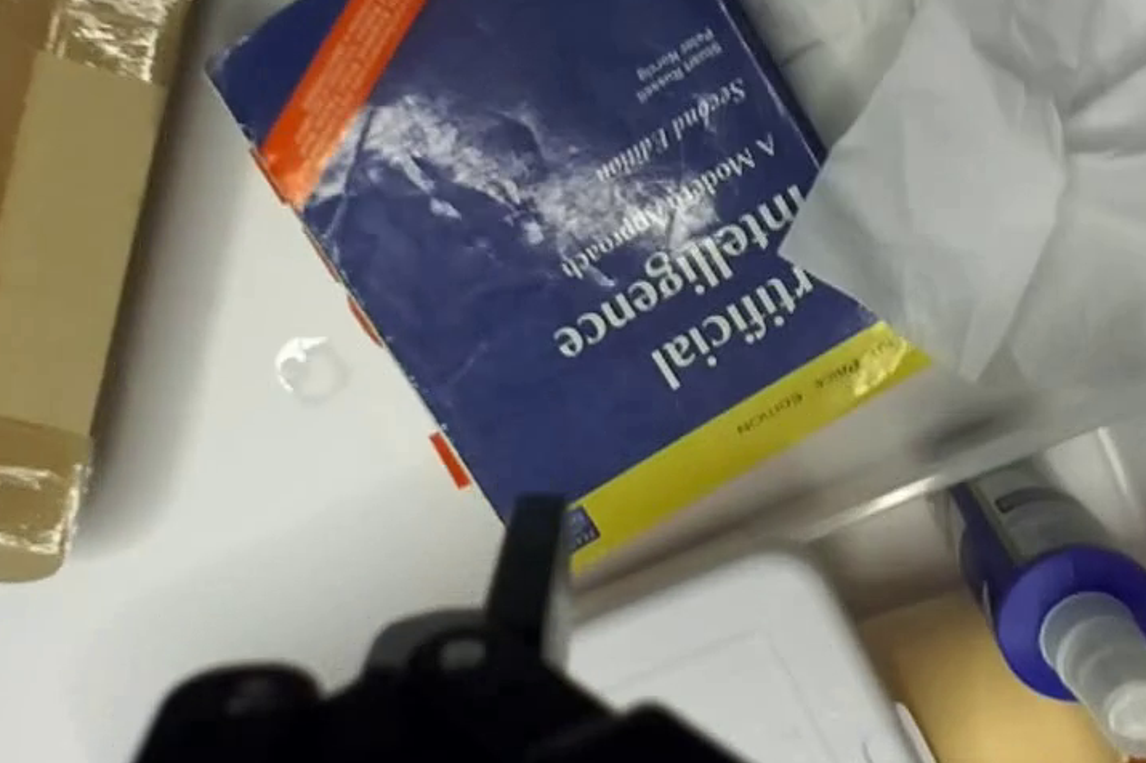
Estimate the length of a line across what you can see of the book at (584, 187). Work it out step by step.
Physical size ~ 18.0 cm
Endpoints: (367, 318), (776, 72)
Size in pixels = sqrt((776 - 367)**2 + (318 - 72)**2) = 477 px
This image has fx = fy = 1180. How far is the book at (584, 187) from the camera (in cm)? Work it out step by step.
Depth = focal length * physical size / size in pixels = 1180 * 18.0 / 477 = 44.5 cm
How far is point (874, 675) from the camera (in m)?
0.375
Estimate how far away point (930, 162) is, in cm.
42.2
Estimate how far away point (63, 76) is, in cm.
43.0
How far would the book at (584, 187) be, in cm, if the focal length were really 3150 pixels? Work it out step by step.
Depth = focal length * physical size / size in pixels = 3150 * 18.0 / 477 = 118.9 cm
